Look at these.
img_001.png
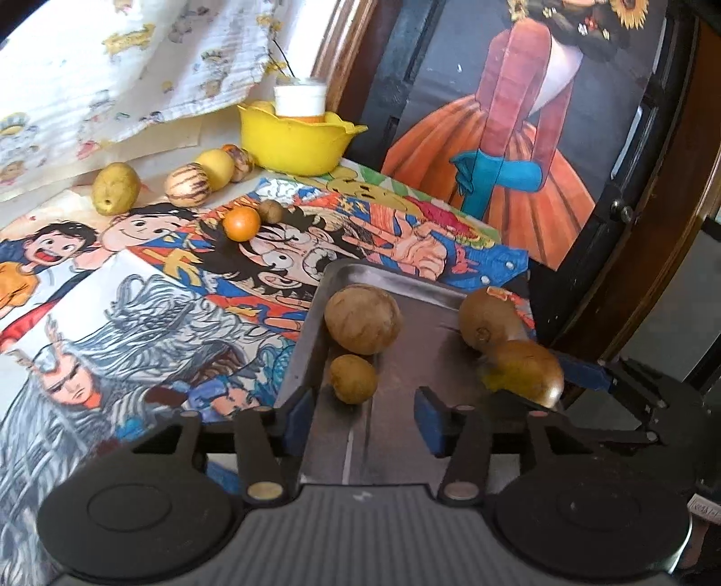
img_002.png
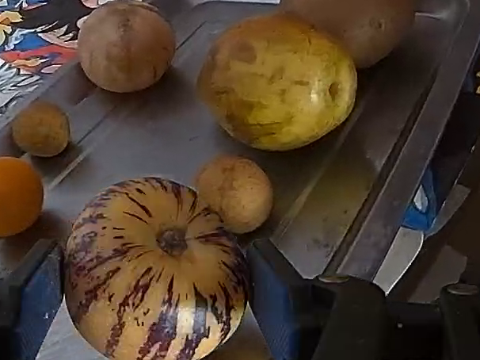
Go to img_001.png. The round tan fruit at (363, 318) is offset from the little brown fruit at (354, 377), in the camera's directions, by 0.5 centimeters to the right, 3.3 centimeters up and 2.7 centimeters forward.
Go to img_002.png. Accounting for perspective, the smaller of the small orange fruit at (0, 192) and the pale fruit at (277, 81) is the small orange fruit.
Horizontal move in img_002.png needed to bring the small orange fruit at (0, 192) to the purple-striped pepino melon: right.
